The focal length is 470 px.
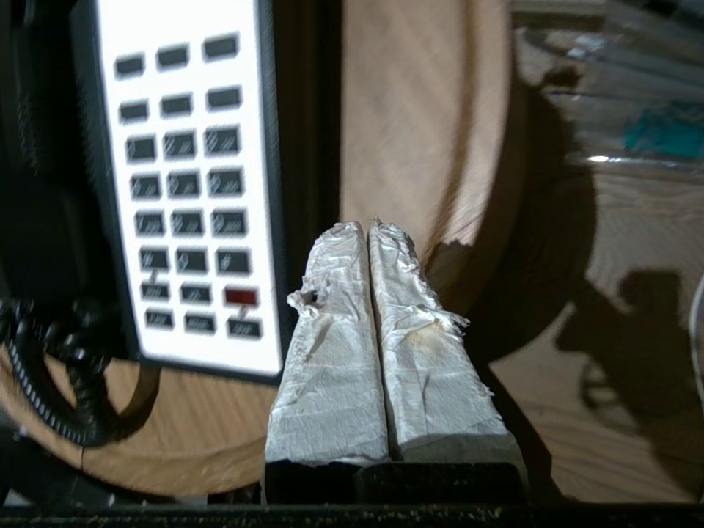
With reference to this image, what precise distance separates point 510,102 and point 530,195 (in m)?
0.579

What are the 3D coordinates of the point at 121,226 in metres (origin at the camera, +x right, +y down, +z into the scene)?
(-0.101, -0.017, 0.200)

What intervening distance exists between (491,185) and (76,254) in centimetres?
17.3

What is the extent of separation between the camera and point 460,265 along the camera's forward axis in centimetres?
18.1

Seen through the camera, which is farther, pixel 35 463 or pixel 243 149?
pixel 35 463

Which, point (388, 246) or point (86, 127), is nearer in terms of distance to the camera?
point (388, 246)

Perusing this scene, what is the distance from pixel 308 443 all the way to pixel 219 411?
18.2 centimetres

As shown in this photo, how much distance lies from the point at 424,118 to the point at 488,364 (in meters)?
0.647

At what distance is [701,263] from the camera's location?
0.639 m

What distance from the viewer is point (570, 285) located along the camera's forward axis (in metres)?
0.705

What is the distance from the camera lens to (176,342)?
0.665 feet

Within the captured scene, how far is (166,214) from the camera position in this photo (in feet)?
0.620

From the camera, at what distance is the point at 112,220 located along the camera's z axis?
0.201 m

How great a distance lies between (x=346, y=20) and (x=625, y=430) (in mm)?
725

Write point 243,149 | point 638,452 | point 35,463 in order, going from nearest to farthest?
point 243,149 < point 35,463 < point 638,452

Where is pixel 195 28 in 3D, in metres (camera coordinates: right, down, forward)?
(-0.058, -0.087, 0.170)

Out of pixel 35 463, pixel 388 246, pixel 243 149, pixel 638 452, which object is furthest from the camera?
pixel 638 452

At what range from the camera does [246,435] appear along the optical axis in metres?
0.228

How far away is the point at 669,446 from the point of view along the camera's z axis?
0.679 meters

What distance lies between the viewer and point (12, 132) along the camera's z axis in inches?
6.80

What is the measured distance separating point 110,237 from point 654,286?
2.283 feet

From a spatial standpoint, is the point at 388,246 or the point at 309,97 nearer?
the point at 388,246

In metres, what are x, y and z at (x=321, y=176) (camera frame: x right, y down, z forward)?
(-0.013, -0.037, 0.197)
